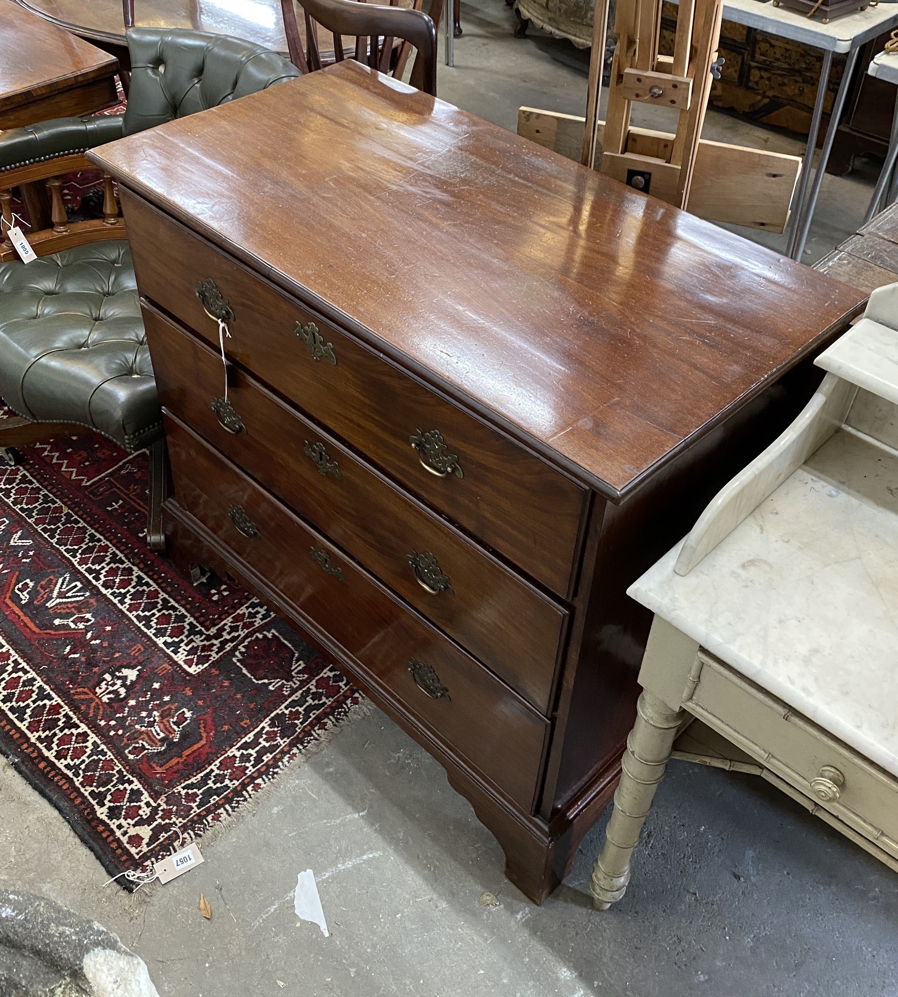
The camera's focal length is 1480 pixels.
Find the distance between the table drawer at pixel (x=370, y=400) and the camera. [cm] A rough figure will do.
216 centimeters

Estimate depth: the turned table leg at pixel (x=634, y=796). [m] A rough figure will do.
2.25 meters

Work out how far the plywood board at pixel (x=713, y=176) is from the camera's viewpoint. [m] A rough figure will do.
2.43 meters

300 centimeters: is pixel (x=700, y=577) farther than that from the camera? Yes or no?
no

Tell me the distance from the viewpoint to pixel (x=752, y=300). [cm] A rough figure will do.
210 centimeters

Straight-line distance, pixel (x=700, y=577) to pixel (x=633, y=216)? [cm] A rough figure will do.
61 centimeters

